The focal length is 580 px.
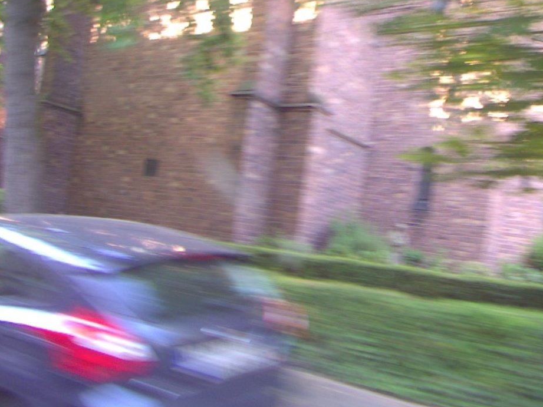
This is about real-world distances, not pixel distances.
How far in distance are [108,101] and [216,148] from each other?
5727 millimetres

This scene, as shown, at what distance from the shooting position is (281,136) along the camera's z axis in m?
16.8

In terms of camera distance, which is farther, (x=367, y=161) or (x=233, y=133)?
(x=367, y=161)

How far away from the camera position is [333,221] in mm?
18176

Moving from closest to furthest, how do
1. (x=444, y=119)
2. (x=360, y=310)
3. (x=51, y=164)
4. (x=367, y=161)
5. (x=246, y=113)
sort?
1. (x=444, y=119)
2. (x=360, y=310)
3. (x=246, y=113)
4. (x=367, y=161)
5. (x=51, y=164)

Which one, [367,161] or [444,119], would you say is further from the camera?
[367,161]

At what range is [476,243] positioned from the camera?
17.6 m

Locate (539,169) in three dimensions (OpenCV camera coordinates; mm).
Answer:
(4376, -562, 9088)

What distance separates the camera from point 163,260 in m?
3.39

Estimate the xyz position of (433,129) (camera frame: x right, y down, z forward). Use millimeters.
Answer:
(1489, -659, 5289)

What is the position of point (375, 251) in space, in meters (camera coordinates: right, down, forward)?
(2.82, 1.23, 15.46)

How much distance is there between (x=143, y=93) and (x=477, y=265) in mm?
12412

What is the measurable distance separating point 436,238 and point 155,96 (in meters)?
10.4

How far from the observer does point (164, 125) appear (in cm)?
2008

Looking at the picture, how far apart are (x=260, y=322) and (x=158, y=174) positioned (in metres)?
17.0

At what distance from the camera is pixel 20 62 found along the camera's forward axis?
36.6 ft

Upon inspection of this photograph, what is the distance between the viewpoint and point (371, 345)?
552 cm

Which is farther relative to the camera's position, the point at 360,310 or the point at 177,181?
the point at 177,181

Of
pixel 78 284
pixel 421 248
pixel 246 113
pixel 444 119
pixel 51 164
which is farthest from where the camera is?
pixel 51 164

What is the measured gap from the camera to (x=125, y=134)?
21305 mm

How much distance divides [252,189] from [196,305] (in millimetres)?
13038

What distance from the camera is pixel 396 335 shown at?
5351 mm

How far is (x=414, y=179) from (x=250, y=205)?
6205 mm
